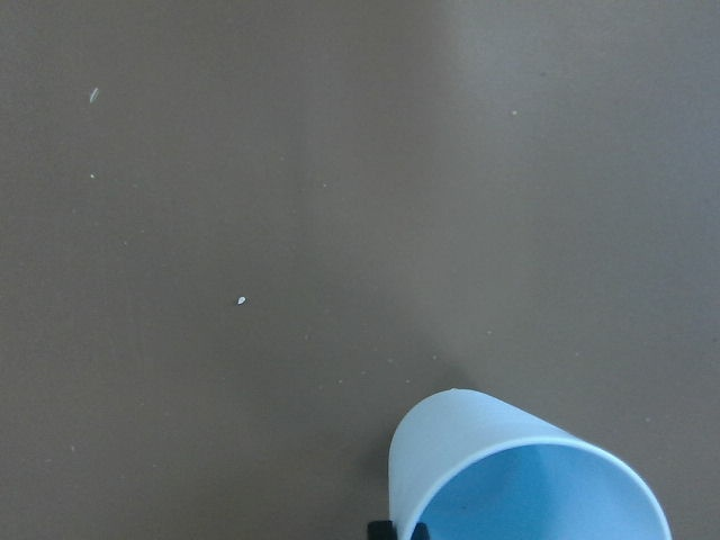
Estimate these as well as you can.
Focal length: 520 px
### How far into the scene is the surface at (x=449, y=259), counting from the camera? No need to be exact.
I'd estimate 24 cm.

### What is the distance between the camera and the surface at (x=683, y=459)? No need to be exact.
It's about 24 cm away.

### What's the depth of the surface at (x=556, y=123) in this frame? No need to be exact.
25 cm from the camera.

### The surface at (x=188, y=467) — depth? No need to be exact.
22 cm from the camera.

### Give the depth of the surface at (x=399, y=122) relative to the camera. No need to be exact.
Around 24 cm.

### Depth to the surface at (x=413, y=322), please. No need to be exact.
Depth: 23 cm.

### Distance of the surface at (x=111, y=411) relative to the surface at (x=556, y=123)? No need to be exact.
Around 24 cm, point to point.

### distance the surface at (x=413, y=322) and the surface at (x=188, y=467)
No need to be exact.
Close to 12 cm.

